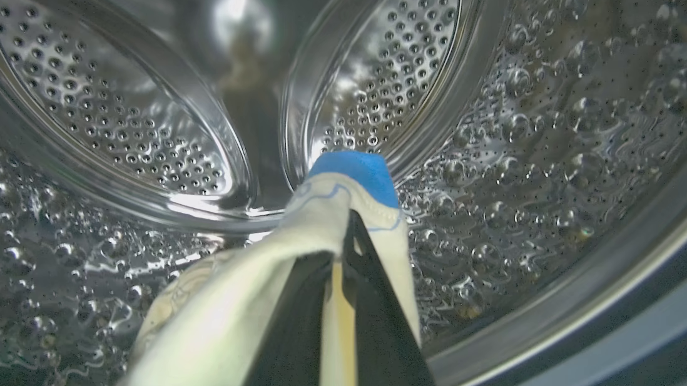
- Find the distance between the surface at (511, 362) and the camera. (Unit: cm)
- The depth is 15.4 cm.
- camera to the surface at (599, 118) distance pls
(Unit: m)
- I'd estimate 0.222 m.
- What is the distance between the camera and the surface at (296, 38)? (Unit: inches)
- It's 11.7 in away.
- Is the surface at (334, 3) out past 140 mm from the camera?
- yep
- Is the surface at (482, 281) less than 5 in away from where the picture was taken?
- nope
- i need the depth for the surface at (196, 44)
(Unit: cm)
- The camera is 27.2 cm from the surface at (196, 44).
